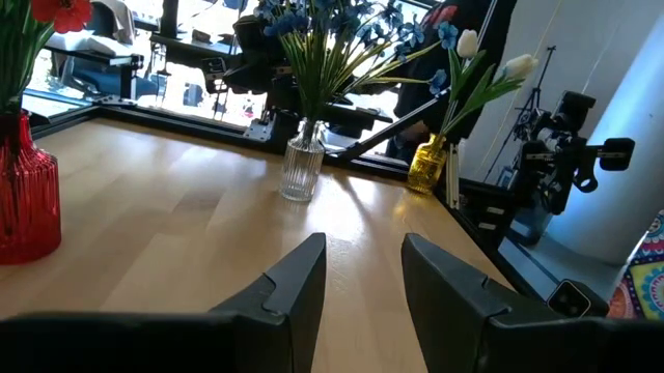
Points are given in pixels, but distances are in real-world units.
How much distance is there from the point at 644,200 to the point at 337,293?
349.5 centimetres

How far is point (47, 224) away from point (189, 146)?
36.1 cm

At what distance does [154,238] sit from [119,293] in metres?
0.087

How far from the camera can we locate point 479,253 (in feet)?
1.804

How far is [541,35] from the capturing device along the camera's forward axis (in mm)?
3372

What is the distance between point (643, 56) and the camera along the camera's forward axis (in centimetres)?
287.6

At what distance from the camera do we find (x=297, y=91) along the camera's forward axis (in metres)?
0.612

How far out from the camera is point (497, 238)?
0.850 m

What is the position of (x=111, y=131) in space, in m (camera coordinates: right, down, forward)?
(-0.410, -0.108, 0.611)

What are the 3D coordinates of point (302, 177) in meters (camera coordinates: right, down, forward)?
(-0.052, -0.019, 0.539)

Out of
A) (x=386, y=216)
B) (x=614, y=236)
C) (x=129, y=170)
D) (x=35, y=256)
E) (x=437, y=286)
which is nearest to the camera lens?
(x=437, y=286)

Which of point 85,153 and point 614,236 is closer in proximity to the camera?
point 85,153

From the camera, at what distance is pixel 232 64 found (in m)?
0.559

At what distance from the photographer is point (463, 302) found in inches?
2.73

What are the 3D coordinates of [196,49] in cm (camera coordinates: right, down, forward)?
(-41.1, -41.8, 99.2)

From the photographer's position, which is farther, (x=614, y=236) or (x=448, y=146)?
(x=614, y=236)

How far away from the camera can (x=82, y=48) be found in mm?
1713

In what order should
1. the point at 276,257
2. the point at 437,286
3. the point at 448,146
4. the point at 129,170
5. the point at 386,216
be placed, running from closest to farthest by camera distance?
the point at 437,286, the point at 276,257, the point at 129,170, the point at 386,216, the point at 448,146

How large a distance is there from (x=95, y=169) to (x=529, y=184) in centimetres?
88.4

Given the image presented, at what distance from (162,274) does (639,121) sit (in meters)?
3.862

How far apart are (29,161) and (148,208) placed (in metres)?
0.156

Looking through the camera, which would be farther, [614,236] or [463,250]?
[614,236]

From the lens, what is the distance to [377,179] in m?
0.756
